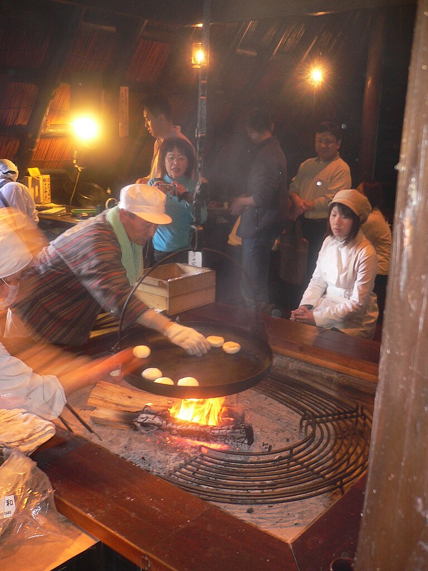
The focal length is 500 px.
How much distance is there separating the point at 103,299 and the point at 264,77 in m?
6.24

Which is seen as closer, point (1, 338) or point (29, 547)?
point (29, 547)

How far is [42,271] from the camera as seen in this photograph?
9.33 feet

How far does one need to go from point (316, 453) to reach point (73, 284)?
1623 millimetres

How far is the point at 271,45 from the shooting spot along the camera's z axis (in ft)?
24.0

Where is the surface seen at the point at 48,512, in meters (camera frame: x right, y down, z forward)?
(-0.53, 0.73, 1.63)

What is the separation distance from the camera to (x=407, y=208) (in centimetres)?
66

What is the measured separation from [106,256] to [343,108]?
570 centimetres

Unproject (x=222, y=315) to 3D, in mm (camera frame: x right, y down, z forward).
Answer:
(54, 186, 3143)

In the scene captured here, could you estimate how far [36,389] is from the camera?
1938 millimetres

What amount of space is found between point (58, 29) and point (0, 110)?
1.22 m

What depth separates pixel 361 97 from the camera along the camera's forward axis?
702cm

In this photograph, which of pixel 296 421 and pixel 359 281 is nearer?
pixel 296 421

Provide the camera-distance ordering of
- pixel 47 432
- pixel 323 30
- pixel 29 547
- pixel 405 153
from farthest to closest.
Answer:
pixel 323 30 → pixel 47 432 → pixel 29 547 → pixel 405 153

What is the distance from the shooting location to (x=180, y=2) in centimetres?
245

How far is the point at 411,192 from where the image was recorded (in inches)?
25.5

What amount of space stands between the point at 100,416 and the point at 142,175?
618cm

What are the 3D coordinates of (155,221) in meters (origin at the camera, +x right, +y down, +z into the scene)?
(-0.33, -0.36, 2.84)

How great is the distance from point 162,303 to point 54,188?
5035 millimetres

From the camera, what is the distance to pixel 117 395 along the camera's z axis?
249 cm

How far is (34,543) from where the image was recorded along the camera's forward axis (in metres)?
1.55

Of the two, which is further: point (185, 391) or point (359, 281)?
point (359, 281)

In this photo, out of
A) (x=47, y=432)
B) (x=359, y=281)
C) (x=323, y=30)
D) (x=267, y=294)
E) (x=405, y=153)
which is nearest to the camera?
(x=405, y=153)
